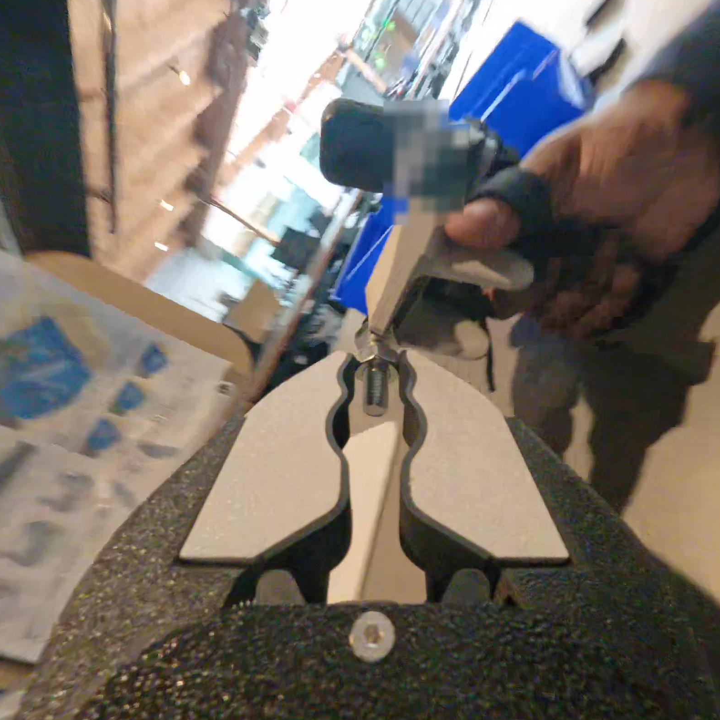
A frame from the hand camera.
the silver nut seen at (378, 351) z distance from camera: 137 millimetres
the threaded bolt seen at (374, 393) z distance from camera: 130 millimetres
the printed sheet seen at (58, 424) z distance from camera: 334 millimetres
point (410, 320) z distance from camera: 186 millimetres
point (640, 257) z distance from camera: 185 millimetres
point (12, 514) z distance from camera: 298 millimetres
